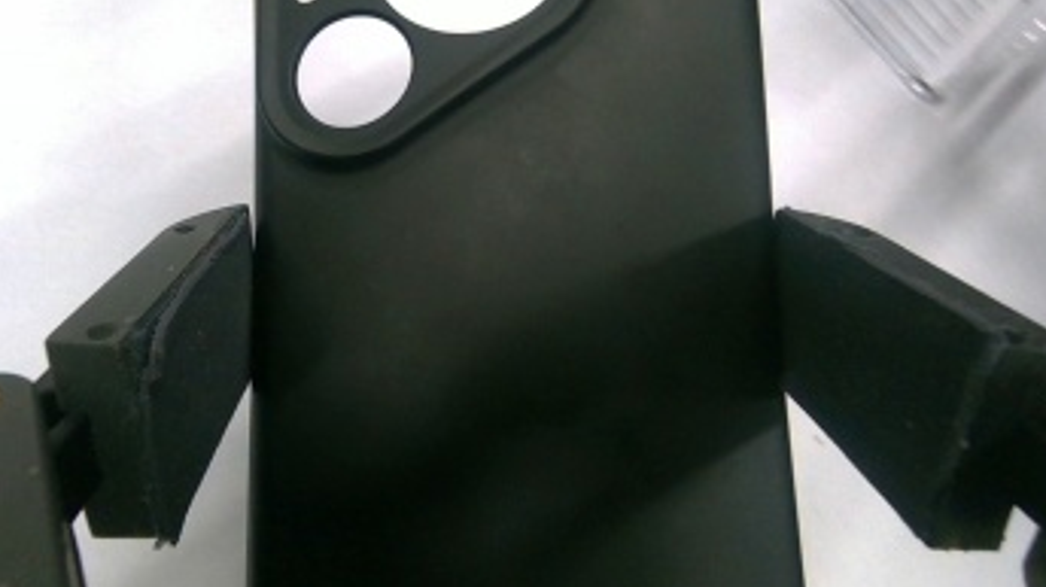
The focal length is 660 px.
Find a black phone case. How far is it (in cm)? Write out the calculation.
Position in the image: (518, 409)
Edge pixels: (259, 237), (770, 237)
Size in pixels = 770 - 259 = 511 px
True size ≈ 7.4 cm
Depth = focal length · true size / size in pixels = 660 · 7.4 / 511 = 9.6 cm
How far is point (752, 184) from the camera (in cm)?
9.4
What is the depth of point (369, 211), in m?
0.096
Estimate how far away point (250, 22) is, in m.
0.180
